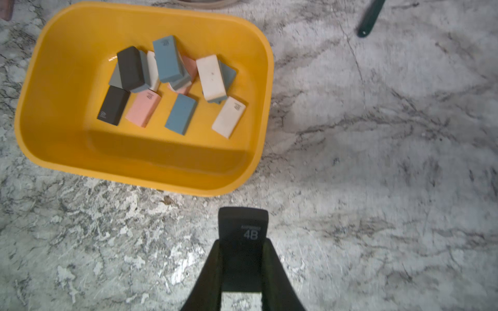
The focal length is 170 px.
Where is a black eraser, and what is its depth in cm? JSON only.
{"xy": [243, 223], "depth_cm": 8.2}
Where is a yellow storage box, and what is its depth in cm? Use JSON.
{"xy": [67, 166], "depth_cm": 16.2}
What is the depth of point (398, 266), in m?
0.195
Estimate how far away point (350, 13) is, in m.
0.237
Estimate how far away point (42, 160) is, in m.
0.165
